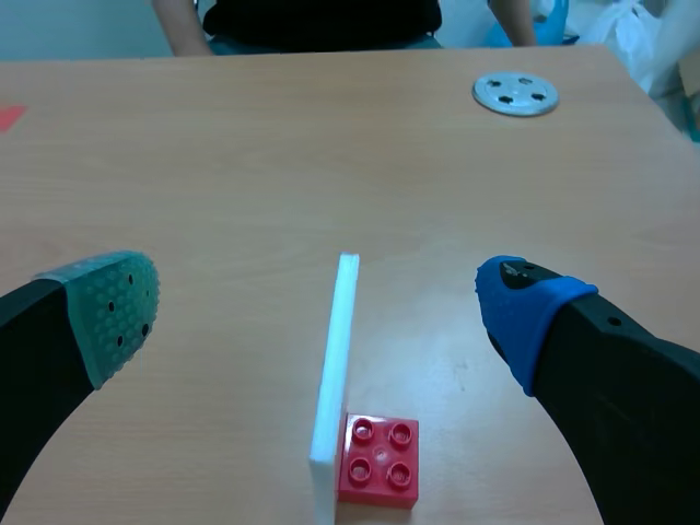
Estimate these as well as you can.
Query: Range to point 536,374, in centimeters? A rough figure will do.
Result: about 10 centimeters
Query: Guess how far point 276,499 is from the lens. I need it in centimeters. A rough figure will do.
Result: about 19 centimeters
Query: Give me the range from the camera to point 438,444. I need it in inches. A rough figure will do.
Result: about 8 inches
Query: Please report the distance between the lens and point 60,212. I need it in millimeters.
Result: about 308 millimeters
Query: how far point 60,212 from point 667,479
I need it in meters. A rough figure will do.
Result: about 0.36 meters
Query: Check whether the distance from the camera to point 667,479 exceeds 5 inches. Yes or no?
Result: no
